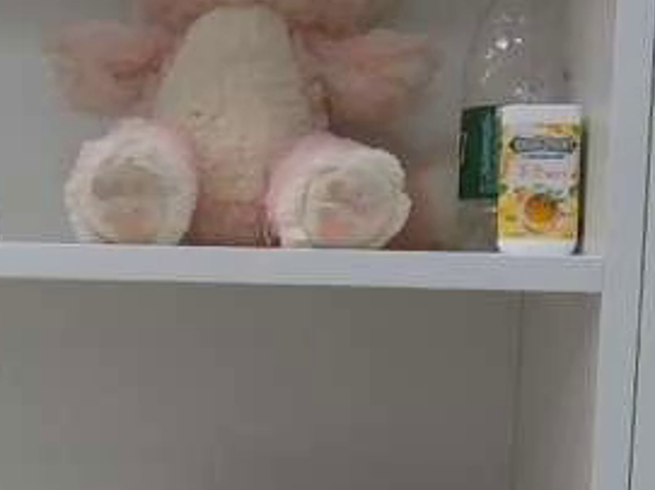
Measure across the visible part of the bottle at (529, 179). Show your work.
Actual size ≈ 4.0 cm
Endpoints: (501, 179), (578, 179)
Size in pixels = 578 - 501 = 77 px
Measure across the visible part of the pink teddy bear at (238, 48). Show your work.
Actual size ≈ 24.1 cm
Endpoints: (51, 45), (431, 53)
Size in pixels = √((431 - 51)² + (53 - 45)²) = 380 px
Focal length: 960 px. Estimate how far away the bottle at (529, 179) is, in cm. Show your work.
Depth = focal length · actual size / size in pixels = 960 · 4.0 / 77 = 49.9 cm
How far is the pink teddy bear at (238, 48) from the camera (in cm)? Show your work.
Depth = focal length · actual size / size in pixels = 960 · 24.1 / 380 = 60.9 cm
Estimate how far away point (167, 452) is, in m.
0.74
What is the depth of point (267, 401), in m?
0.73
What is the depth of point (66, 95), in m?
0.62
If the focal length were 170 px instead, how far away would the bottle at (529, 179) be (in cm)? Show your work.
Depth = focal length · actual size / size in pixels = 170 · 4.0 / 77 = 8.8 cm
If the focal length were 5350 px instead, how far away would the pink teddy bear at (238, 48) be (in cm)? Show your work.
Depth = focal length · actual size / size in pixels = 5350 · 24.1 / 380 = 339.3 cm
